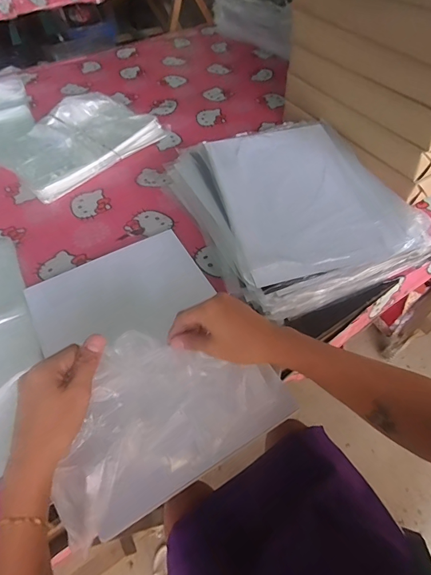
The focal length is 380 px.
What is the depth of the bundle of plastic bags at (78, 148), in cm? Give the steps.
Endpoints: (24, 186), (150, 113)
Physical span ≈ 32.6 cm
Span in the image = sqrt((150 - 24)^2 + (186 - 113)^2) = 146 px
Depth = focal length * physical span / span in the image = 380 * 32.6 / 146 = 84.8 cm
